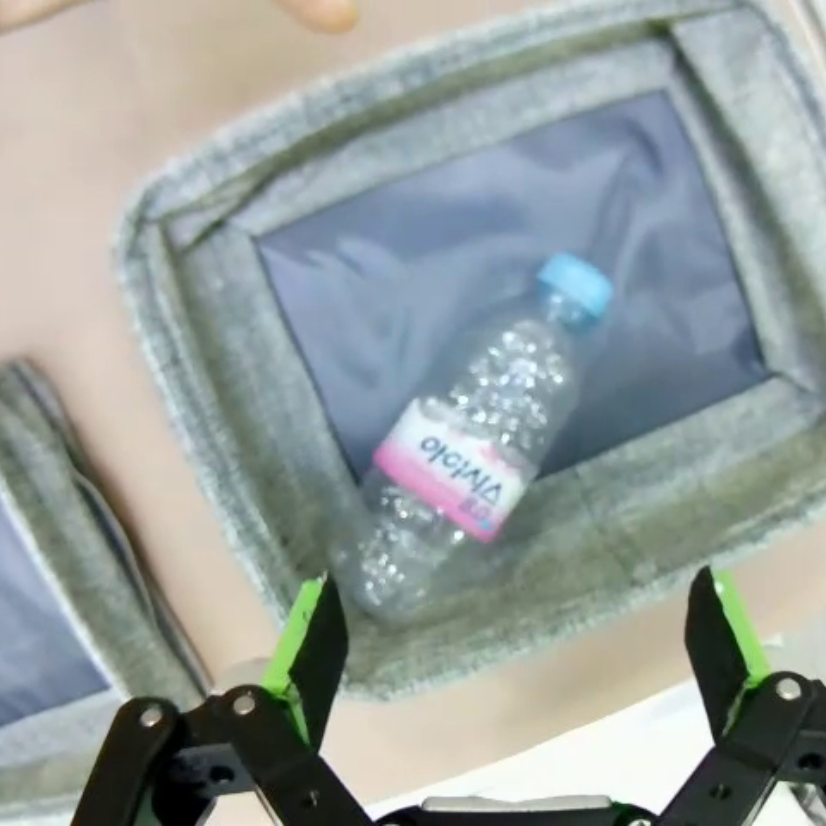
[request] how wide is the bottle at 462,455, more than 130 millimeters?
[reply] no
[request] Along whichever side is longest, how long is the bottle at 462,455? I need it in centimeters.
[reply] Around 16.7 centimeters long.
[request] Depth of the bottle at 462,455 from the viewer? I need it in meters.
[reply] It's about 0.246 meters away.
